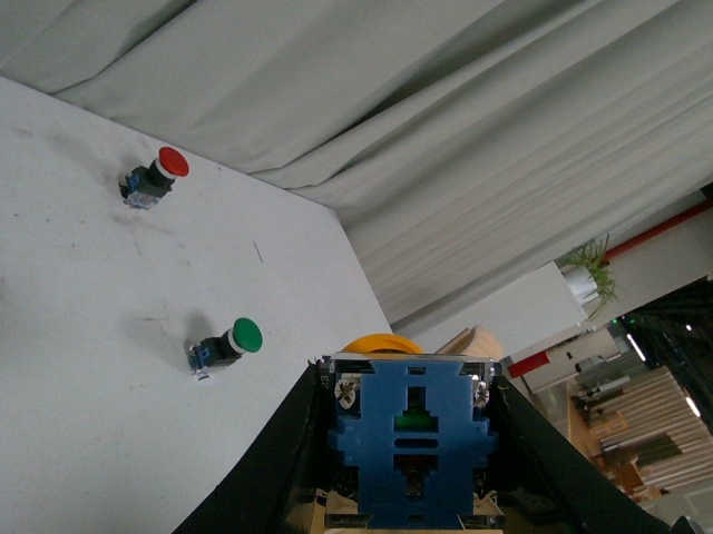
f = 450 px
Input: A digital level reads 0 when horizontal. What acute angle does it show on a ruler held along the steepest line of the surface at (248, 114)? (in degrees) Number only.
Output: 86
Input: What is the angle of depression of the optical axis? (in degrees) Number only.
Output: 19
